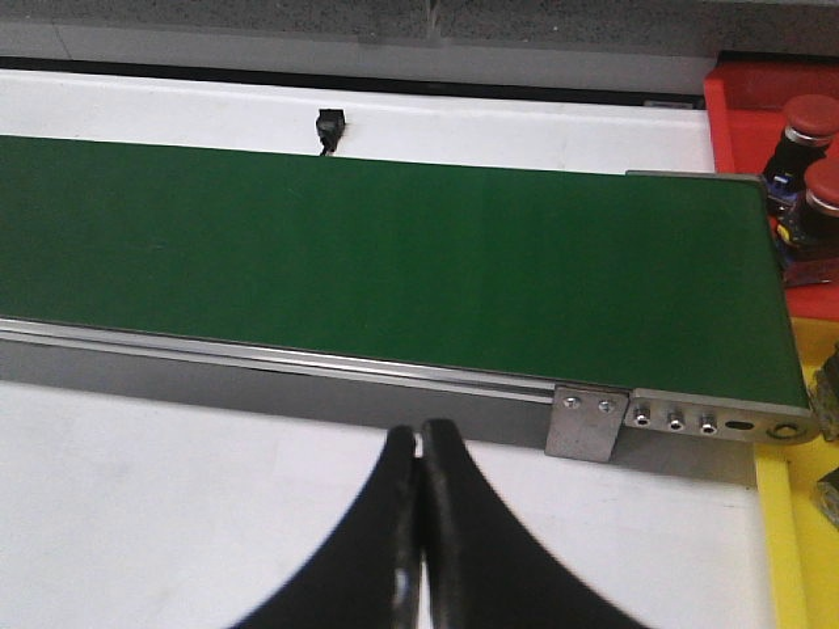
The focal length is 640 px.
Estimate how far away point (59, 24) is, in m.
0.597
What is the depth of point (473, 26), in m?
0.506
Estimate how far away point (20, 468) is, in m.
0.365
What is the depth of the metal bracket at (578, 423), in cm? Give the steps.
Physical span ≈ 3.3 cm
Edges: (551, 419), (619, 429)
Span in the image = √((619 - 551)² + (429 - 419)²) = 69 px
Depth = focal length × physical span / span in the image = 640 × 3.3 / 69 = 30.6 cm
